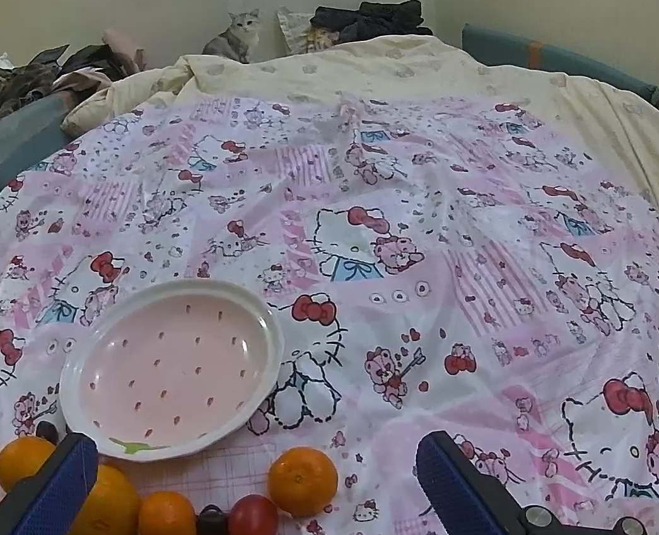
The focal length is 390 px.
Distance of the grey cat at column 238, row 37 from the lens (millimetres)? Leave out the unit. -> 1280
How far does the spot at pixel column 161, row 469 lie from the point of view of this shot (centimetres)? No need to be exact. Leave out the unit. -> 23
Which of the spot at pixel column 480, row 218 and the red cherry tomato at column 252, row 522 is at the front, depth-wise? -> red cherry tomato at column 252, row 522
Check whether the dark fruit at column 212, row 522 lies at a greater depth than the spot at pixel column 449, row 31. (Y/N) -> N.
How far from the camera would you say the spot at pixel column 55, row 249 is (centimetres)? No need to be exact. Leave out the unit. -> 45
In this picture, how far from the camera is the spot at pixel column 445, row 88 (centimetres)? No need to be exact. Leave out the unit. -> 98
